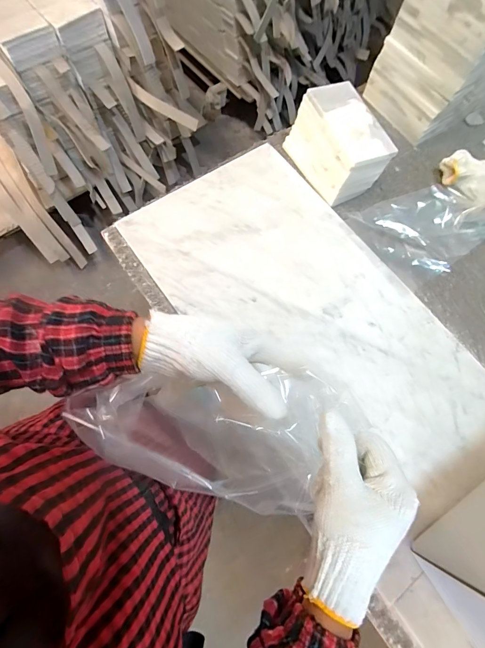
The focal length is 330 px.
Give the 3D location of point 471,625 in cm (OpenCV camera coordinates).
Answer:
(24.7, 32.5, 35.2)

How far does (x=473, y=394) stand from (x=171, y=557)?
432 mm

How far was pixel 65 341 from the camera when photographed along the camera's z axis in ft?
0.814

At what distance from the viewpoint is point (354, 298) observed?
48.8 centimetres

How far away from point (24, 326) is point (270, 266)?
1.088 feet

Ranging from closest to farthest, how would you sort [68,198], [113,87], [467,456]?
[467,456]
[113,87]
[68,198]

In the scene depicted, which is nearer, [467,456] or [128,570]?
[128,570]

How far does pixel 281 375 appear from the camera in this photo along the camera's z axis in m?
0.318

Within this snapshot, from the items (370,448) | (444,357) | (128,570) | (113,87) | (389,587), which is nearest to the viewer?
(128,570)

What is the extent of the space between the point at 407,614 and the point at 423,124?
2.368 feet

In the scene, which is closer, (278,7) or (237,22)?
(278,7)

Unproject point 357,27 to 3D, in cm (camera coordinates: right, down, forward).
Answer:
(55.5, -142.9, 157.2)

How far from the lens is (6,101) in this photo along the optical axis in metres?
1.042

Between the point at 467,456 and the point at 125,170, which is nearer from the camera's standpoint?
the point at 467,456

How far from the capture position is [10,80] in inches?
40.07

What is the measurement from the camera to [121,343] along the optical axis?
266mm

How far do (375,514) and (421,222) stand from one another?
0.494 m

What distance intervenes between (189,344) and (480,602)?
1.382 feet

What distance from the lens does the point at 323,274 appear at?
49.5 cm

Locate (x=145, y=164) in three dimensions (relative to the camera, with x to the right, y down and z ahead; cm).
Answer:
(-39.0, -63.8, 130.9)

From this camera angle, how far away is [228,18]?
1.294m

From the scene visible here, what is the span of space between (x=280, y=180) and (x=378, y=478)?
470 mm

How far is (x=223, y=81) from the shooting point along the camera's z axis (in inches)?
60.04
